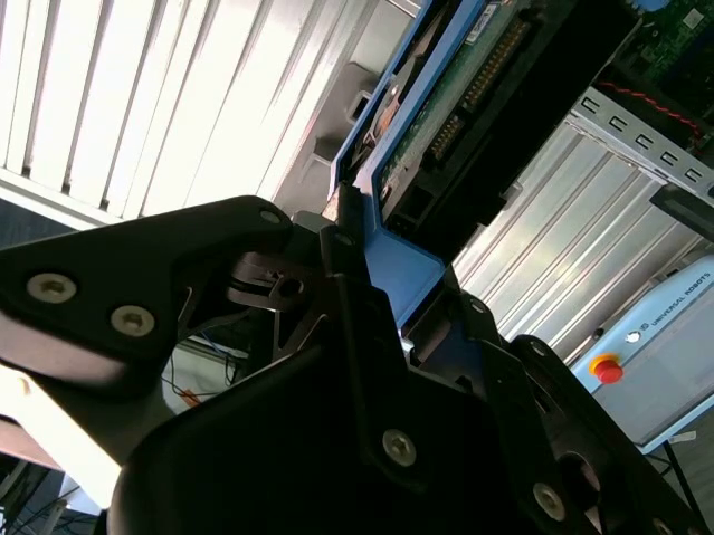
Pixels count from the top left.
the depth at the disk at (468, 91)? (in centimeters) 12.0 cm
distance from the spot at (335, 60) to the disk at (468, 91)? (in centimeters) 31.2 cm
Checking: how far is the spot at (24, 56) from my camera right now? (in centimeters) 38.9 cm
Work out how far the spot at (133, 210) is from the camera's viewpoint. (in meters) 0.471 m
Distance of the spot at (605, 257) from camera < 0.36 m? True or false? false
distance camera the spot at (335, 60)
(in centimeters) 39.6 cm
